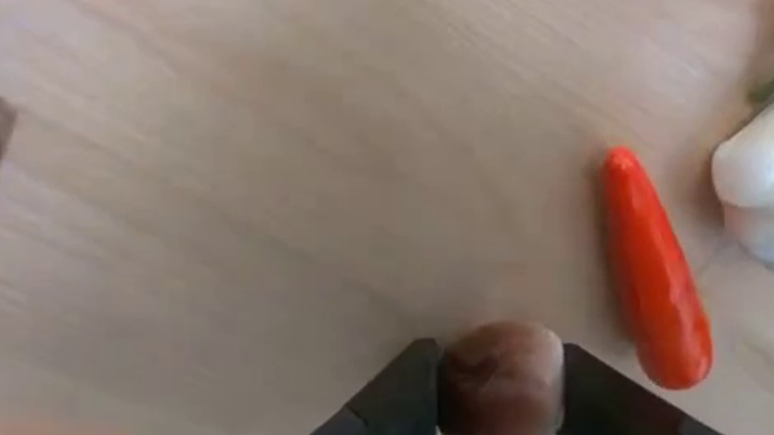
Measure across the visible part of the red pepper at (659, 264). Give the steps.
Real span ≈ 1.4 cm
Endpoints: (614, 281), (684, 256)
Apparent span = sqrt((684 - 614)^2 + (281 - 256)^2) = 74 px
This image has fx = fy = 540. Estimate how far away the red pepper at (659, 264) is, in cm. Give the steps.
Depth = focal length * real span / apparent span = 540 * 1.4 / 74 = 10.2 cm
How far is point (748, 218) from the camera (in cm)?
9.5
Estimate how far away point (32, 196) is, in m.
0.09
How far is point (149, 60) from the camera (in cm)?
8.0
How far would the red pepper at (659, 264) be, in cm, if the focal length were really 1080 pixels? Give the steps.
Depth = focal length * real span / apparent span = 1080 * 1.4 / 74 = 20.4 cm
